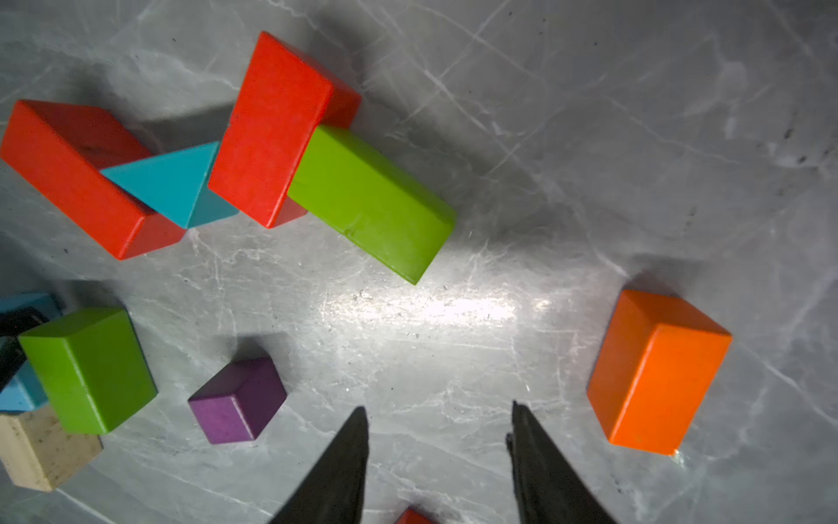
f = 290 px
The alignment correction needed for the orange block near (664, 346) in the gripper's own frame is 3.7in right and 0.3in up.
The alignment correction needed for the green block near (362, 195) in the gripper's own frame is 1.0in left and 2.3in up.
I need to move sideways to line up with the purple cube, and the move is 4.0in left.
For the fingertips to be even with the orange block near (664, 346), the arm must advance 1.1in.
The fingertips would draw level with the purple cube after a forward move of 1.6in.
